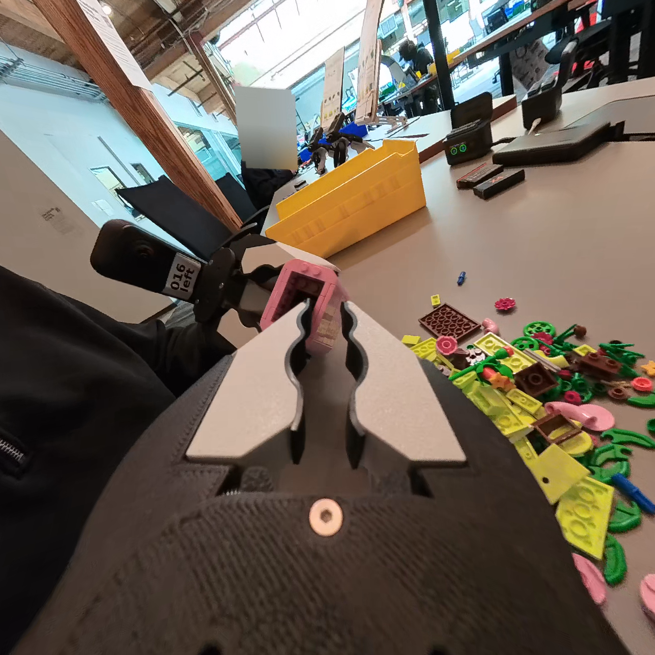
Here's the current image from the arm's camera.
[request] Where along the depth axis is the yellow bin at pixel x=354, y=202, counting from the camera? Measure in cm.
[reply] 46.1 cm
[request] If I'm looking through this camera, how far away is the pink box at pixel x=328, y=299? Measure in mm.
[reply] 157 mm
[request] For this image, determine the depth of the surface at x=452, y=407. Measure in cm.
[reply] 7.6 cm
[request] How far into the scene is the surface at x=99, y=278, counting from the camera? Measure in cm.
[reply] 351.0 cm
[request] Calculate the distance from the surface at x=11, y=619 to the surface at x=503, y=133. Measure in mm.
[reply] 892 mm
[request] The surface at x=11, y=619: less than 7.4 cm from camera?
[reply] No
